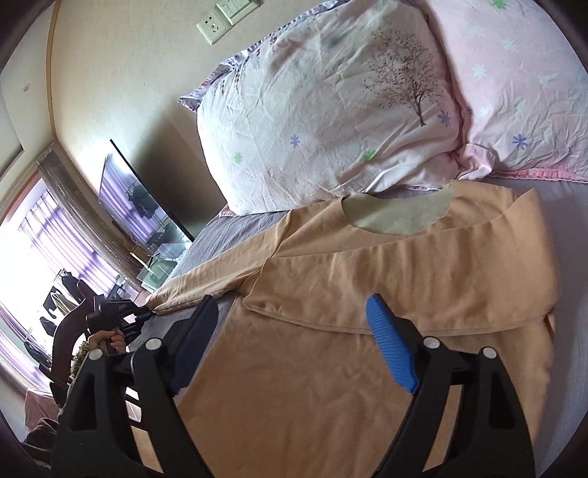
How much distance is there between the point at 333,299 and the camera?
0.250 meters

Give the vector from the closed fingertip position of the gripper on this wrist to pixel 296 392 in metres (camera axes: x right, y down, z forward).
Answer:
(0.002, 0.115, 0.058)

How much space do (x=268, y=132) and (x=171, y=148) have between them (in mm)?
623

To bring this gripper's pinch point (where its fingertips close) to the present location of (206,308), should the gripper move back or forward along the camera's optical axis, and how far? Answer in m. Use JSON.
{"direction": "back", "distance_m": 0.031}

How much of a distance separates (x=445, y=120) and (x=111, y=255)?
355.3cm

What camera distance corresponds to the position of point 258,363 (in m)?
0.234

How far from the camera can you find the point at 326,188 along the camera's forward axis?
35.9cm

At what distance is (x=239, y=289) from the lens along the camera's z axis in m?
0.334

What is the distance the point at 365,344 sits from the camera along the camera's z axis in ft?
0.630

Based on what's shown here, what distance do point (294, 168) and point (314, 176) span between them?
1.40 inches

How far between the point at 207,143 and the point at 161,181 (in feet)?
2.166

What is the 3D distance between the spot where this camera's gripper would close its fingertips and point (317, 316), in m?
0.127

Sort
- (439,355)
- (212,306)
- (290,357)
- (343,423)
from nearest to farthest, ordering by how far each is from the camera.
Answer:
1. (439,355)
2. (212,306)
3. (343,423)
4. (290,357)

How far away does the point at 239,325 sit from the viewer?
0.954 feet

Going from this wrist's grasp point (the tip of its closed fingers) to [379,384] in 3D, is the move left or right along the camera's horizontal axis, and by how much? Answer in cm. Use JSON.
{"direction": "right", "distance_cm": 7.4}

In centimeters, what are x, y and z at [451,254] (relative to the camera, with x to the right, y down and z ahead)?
(17.3, 1.6, 20.4)

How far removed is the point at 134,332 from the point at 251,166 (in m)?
0.454

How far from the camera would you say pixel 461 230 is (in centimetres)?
21.3

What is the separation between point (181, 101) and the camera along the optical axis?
1.660 feet

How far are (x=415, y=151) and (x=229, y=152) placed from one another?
1.103ft

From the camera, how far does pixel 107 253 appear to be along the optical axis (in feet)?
7.777

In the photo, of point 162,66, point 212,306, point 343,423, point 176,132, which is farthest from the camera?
point 176,132

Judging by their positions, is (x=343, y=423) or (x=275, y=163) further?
(x=275, y=163)

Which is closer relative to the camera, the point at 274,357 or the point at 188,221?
the point at 274,357

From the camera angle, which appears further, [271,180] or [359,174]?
[271,180]

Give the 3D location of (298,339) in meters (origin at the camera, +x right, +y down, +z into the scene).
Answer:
(0.006, 0.111, 0.233)

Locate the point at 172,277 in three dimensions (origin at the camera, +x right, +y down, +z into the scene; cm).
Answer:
(-32.0, 9.9, 53.4)
